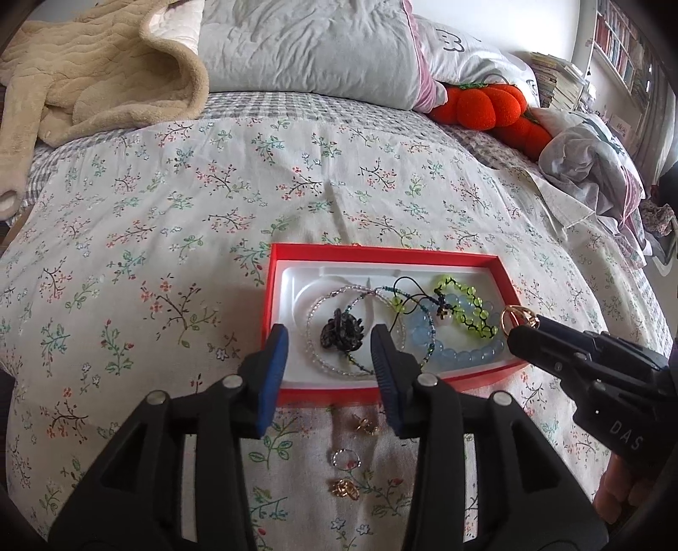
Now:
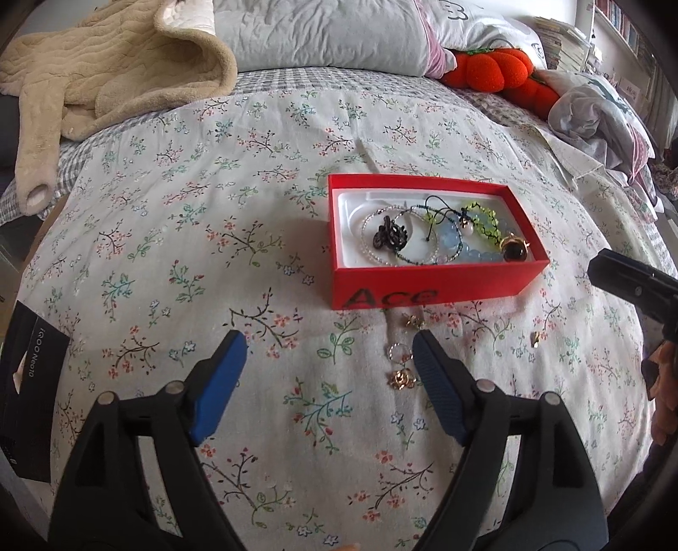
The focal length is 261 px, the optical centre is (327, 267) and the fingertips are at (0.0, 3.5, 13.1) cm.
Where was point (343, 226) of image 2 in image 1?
[285, 312]
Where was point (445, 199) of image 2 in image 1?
[419, 279]
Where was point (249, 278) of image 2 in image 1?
[177, 360]
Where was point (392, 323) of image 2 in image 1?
[339, 425]
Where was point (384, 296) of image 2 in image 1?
[329, 403]
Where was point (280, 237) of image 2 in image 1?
[215, 311]
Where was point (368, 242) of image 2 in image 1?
[314, 338]
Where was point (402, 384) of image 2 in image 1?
[345, 492]
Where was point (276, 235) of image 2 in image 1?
[211, 308]
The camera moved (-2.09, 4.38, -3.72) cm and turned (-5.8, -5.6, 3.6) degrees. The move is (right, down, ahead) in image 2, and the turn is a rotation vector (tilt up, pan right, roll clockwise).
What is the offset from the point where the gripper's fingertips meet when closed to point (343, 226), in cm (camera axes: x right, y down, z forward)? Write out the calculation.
In image 1: (285, 312)
Lens distortion: small
Corrected for the turn = (285, 312) rotated by (5.8, 5.6, -3.6) degrees = (313, 287)
Parallax in y = 287 - 226 = 61 px
Pixels from centre = 287 - 267 = 20 px
Depth = (focal length * move down - pixels from centre * move ahead) / parallax = (261 * 4.38 - 20 * (-3.72)) / 61 = (1143.18 - (-74.4)) / 61 = 1217.58 / 61 = 20.0 cm
Right of the camera = (x - centre x) * depth / focal length = (343 - 327) * 20.0 / 261 = 1.2 cm
Down from the camera = (y - centre y) * depth / focal length = (226 - 267) * 20.0 / 261 = -3.1 cm
From the fingertips = (right, down, depth) - fingertips = (1.2, -3.1, 20.0) - (0.0, 3.5, 13.1) = (1.2, -6.6, 6.9) cm
Would closing now pinch that exact spot? no
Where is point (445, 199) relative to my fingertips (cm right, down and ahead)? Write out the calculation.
In image 1: (419, 279)
Lens distortion: too large to triangulate
Estimated depth: about 20.9 cm
Right of the camera: about 10.4 cm
Down from the camera: about -5.9 cm
From the fingertips = (right, down, depth) - fingertips = (10.4, -5.9, 20.9) - (0.0, 3.5, 13.1) = (10.4, -9.4, 7.8) cm
Would closing now pinch that exact spot? no
